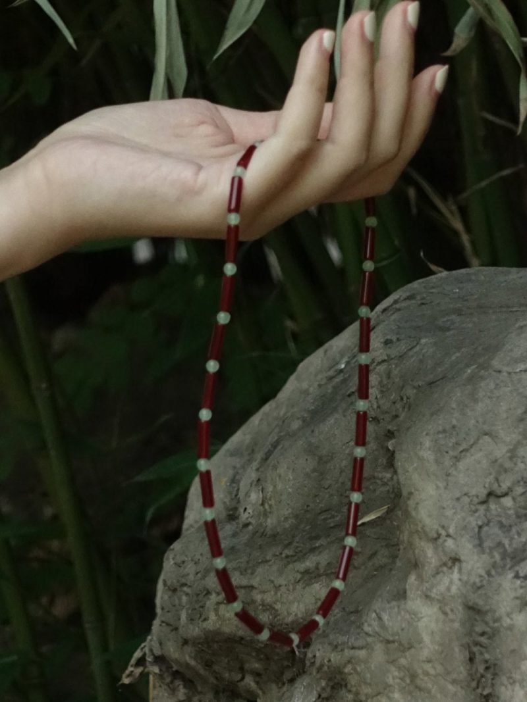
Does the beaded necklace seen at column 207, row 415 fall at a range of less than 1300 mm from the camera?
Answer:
Yes
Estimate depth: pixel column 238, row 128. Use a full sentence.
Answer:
Pixel column 238, row 128 has a depth from the camera of 725 mm.
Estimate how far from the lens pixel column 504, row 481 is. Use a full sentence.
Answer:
From the lens, pixel column 504, row 481 is about 692 mm away.
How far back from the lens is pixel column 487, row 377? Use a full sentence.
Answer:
In camera coordinates, pixel column 487, row 377 has a depth of 723 mm.
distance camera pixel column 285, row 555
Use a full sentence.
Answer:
The range from the camera to pixel column 285, row 555 is 790 mm.
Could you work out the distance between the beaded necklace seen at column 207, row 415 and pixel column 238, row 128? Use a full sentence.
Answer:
The estimated distance from pixel column 238, row 128 to the beaded necklace seen at column 207, row 415 is 136 mm.
